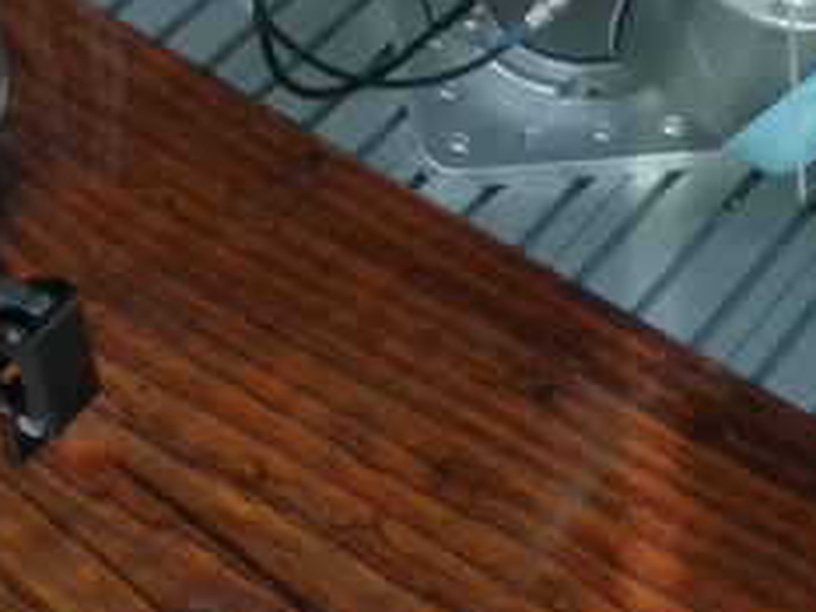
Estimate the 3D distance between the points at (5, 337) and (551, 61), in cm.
56.9
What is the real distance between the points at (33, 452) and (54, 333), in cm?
7.9
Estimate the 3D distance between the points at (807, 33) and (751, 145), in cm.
7.7
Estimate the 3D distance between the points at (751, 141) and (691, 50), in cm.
6.0
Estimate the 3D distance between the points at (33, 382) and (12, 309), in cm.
2.9
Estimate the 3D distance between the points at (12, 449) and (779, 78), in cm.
49.1
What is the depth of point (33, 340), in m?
0.541
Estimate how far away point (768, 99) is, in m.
0.867
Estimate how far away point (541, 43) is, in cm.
98.7
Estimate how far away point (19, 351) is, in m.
0.546
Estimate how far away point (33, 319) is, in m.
0.538
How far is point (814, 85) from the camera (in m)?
0.848
